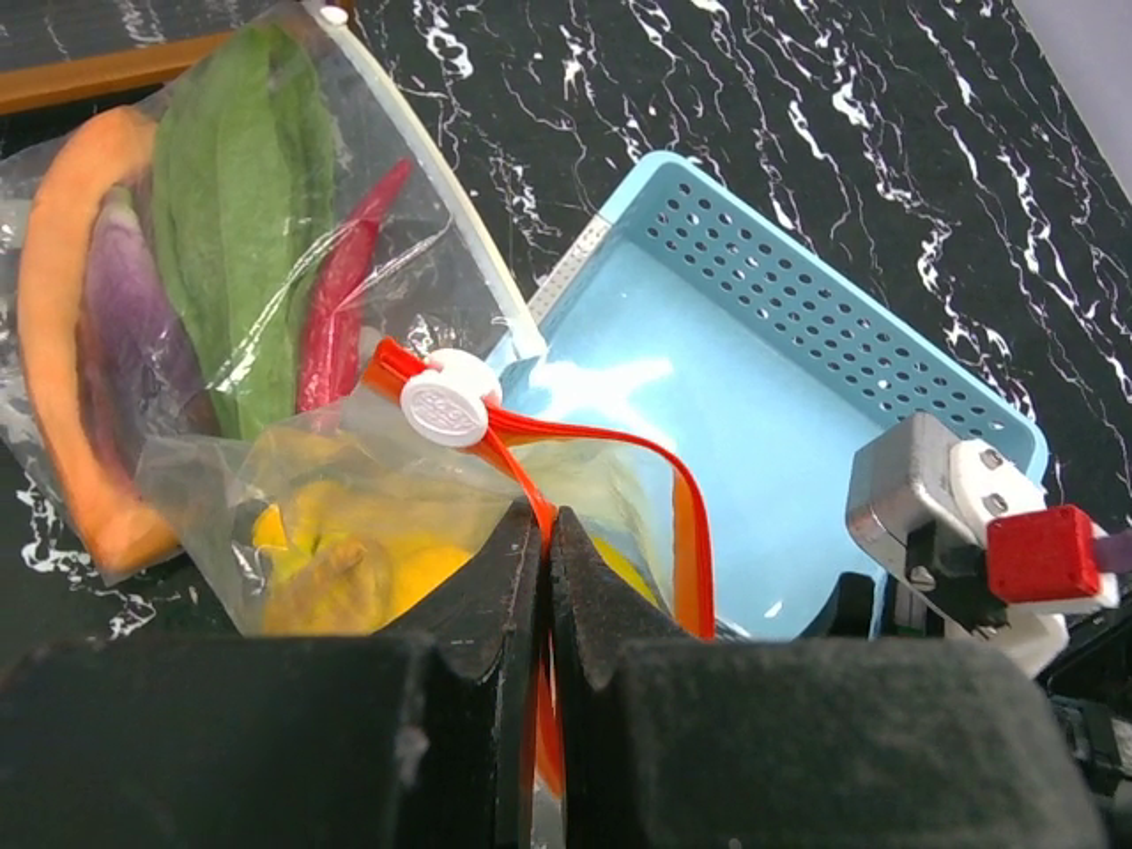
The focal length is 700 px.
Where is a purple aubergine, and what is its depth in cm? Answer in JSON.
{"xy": [144, 352], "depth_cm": 32.1}
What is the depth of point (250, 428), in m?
0.335
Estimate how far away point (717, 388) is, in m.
0.453
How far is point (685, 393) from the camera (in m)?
0.447
